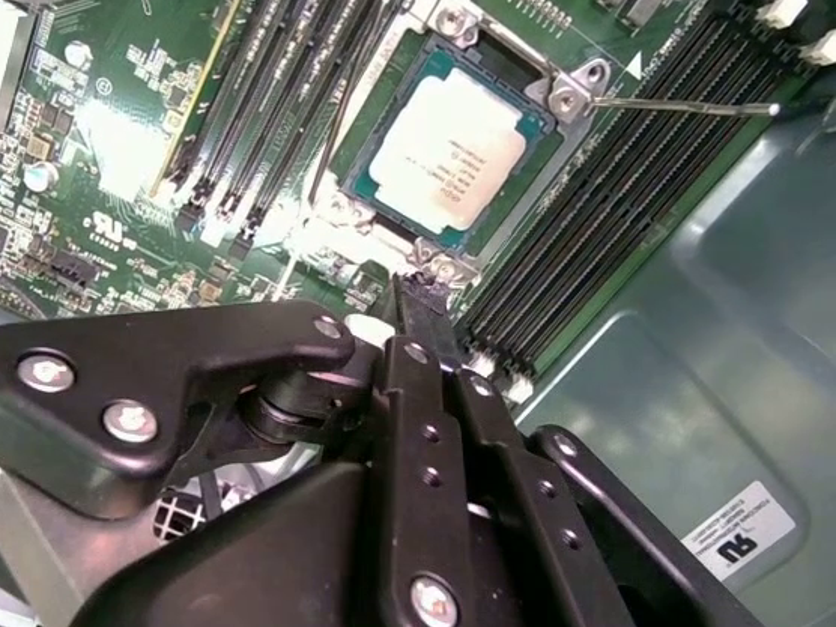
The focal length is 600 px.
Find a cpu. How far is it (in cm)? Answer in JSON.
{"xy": [454, 143], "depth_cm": 19.9}
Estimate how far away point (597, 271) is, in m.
0.229
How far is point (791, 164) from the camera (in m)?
0.195
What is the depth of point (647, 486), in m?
0.185
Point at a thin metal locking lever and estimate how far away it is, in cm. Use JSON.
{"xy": [686, 104], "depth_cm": 15.4}
